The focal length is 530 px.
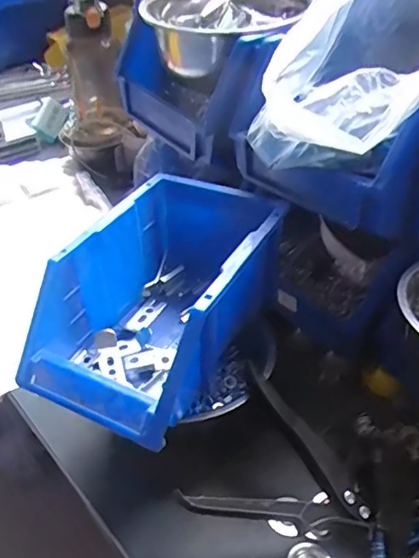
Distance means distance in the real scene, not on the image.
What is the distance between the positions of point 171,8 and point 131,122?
0.329m

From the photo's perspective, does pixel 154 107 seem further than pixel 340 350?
Yes

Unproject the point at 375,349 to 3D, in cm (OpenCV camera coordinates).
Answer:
(16.7, 7.2, 53.8)

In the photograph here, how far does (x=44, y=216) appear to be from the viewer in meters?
0.955

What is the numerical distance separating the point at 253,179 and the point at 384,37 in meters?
0.169

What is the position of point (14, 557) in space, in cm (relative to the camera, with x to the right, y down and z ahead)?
(-45.7, 65.2, 113.9)

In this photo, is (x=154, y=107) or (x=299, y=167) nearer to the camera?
(x=299, y=167)

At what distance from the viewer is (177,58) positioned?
65.2 cm

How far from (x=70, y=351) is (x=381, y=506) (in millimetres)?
307

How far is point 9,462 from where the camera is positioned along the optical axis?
111.2 centimetres

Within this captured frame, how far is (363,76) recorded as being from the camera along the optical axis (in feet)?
1.495

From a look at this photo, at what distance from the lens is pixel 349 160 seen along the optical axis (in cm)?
46.9

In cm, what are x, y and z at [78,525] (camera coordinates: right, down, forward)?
(-30.8, 57.6, 115.8)

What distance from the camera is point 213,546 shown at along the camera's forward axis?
17.04 inches

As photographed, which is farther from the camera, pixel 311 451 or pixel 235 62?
pixel 235 62

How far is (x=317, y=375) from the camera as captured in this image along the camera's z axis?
23.54 inches

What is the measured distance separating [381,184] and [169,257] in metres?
0.250

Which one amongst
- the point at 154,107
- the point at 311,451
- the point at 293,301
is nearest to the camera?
the point at 311,451

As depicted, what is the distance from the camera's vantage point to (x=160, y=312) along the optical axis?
22.41 inches

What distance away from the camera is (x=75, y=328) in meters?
0.498

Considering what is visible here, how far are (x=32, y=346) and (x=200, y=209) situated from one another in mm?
257

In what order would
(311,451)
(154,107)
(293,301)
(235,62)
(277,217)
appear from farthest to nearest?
(154,107), (293,301), (235,62), (277,217), (311,451)

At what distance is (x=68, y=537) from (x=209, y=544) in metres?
0.877
